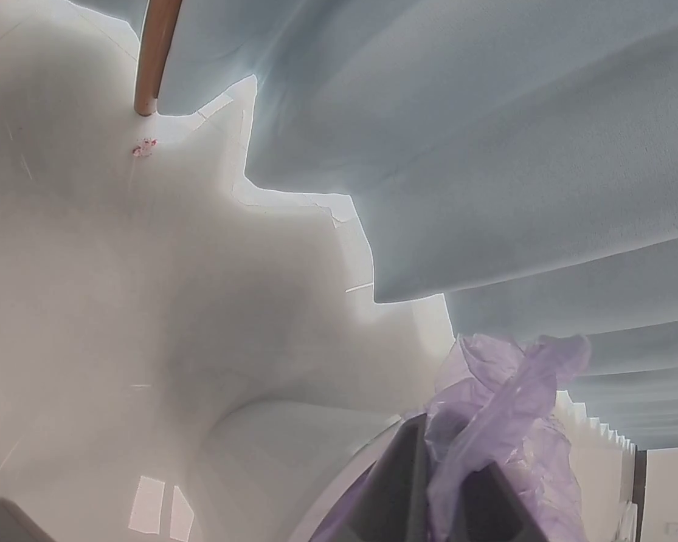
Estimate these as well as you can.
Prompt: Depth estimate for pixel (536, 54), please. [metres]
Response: 0.159 m

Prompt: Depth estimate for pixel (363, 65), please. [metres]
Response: 0.185 m

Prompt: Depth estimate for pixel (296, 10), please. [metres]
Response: 0.279 m

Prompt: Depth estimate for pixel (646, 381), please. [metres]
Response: 0.424 m

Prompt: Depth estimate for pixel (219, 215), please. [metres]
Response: 0.355 m

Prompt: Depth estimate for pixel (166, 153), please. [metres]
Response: 0.330 m

